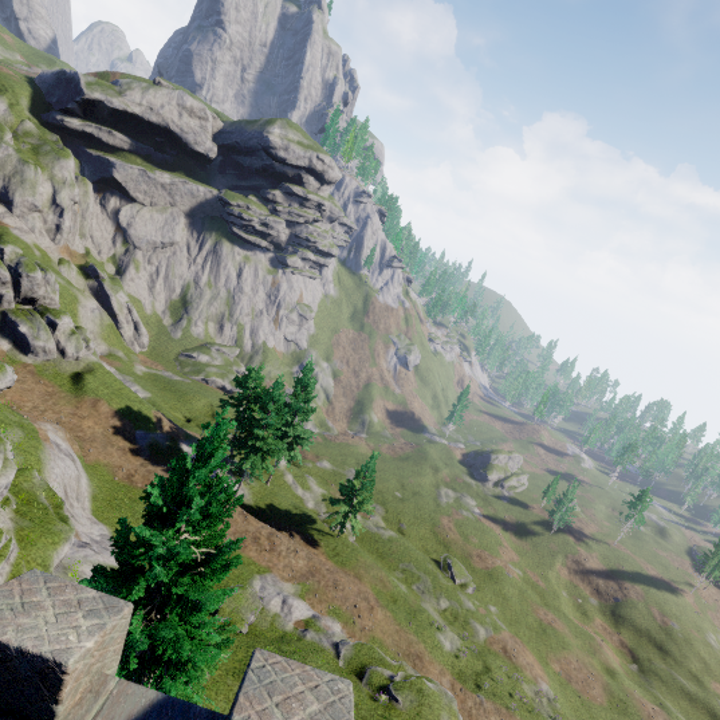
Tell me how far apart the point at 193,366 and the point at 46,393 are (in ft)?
105

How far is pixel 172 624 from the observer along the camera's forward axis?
1327 centimetres

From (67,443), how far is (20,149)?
5253cm

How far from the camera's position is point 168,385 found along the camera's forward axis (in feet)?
203

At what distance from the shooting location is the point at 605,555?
70364mm

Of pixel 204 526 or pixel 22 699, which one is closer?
pixel 22 699

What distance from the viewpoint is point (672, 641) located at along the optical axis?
56660mm

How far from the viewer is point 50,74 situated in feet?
231

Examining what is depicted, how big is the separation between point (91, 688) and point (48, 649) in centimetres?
111

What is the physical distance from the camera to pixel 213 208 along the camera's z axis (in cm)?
7886

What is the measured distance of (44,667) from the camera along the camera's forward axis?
432 cm

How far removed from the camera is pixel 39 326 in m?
40.3

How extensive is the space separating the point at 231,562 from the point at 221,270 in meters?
72.7

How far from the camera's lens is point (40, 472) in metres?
25.7

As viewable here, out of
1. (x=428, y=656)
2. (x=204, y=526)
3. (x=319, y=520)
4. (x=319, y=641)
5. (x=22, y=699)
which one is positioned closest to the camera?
(x=22, y=699)

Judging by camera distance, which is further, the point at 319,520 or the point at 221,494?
the point at 319,520

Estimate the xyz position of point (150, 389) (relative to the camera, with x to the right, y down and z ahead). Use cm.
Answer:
(-2722, 390, 5730)

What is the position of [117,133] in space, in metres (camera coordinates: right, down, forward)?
(-38.72, -36.25, 70.94)

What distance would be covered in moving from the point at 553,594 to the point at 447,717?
136 feet

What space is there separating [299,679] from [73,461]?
3173 centimetres

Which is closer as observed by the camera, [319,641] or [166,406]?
[319,641]

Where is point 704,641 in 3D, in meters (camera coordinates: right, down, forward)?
(48.82, 39.87, 58.17)

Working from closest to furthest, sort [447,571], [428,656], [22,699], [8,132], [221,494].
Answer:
[22,699] → [221,494] → [428,656] → [447,571] → [8,132]
